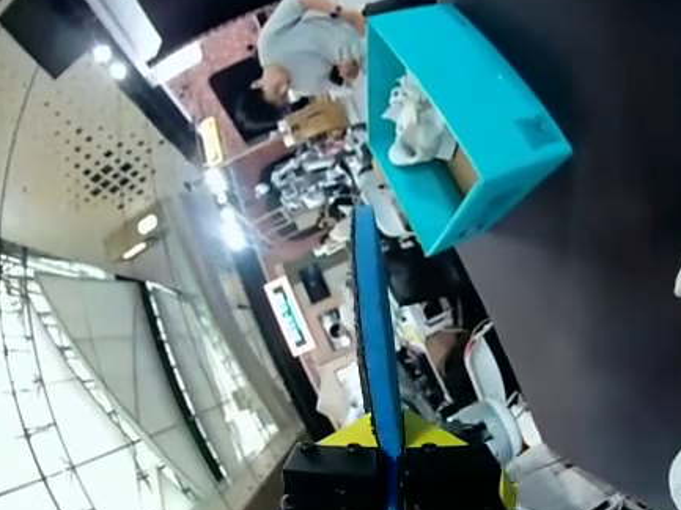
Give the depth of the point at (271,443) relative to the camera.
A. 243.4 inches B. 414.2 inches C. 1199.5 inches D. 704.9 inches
A. 243.4 inches
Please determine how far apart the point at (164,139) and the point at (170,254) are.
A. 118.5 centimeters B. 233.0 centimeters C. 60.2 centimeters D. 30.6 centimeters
B. 233.0 centimeters
